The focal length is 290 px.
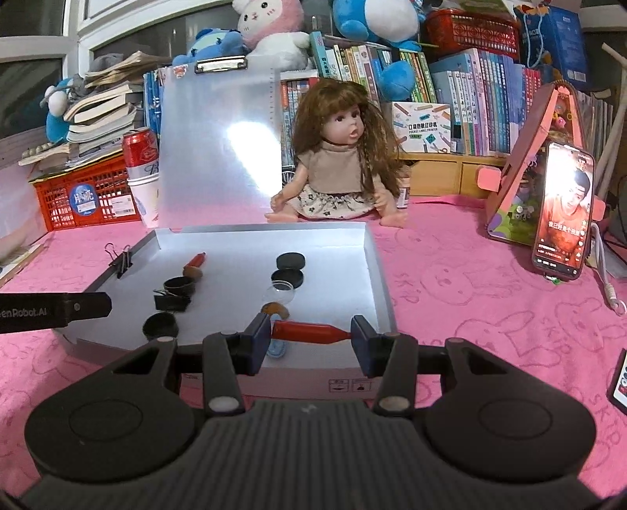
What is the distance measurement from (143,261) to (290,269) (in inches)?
8.15

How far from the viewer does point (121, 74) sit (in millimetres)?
414

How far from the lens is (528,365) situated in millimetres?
177

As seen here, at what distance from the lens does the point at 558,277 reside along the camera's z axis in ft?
0.87

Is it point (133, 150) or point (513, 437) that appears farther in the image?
point (133, 150)

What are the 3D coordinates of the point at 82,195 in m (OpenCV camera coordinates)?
(-0.530, -0.126, 0.523)

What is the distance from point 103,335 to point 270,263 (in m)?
0.21

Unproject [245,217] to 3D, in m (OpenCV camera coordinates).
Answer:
(-0.106, -0.054, 0.476)

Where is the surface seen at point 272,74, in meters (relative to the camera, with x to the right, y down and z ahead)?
(-0.067, -0.319, 0.461)

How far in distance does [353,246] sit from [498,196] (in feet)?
0.78

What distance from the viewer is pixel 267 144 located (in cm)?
47.6

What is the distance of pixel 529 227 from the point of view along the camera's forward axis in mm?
335

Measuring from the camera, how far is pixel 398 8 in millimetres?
425

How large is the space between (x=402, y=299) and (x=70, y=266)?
500 millimetres

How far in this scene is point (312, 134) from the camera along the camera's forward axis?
0.42 m

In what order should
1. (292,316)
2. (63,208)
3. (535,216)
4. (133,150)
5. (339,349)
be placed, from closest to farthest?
(339,349)
(292,316)
(535,216)
(133,150)
(63,208)

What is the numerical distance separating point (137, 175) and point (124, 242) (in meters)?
0.12

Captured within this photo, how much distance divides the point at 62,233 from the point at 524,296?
0.89 m

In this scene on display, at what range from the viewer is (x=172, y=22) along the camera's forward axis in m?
0.56

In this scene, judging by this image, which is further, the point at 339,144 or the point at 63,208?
the point at 63,208

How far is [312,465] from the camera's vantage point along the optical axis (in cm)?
3.9

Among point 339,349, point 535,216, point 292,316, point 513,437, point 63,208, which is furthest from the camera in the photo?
point 63,208

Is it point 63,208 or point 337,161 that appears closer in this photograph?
point 337,161
